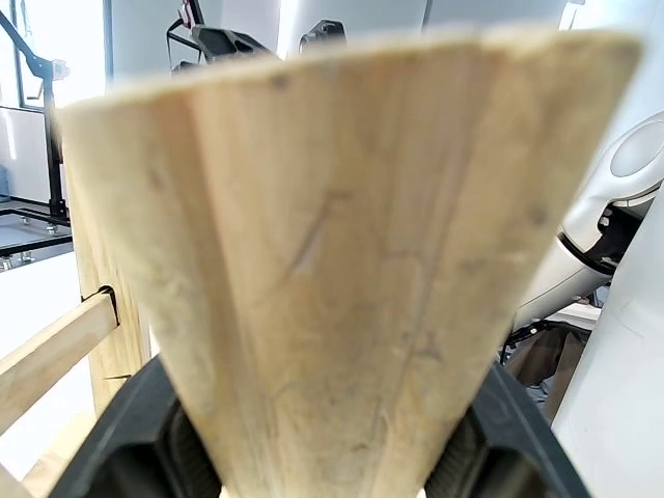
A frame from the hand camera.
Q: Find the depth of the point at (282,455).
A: approx. 6.7 centimetres
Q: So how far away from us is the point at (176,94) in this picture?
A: approx. 4.9 centimetres
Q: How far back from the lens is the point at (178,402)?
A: approx. 6.5 centimetres
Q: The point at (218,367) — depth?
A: approx. 6.3 centimetres
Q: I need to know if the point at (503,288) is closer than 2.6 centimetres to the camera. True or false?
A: false
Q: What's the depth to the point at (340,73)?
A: approx. 4.7 centimetres
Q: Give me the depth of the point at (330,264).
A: approx. 5.6 centimetres
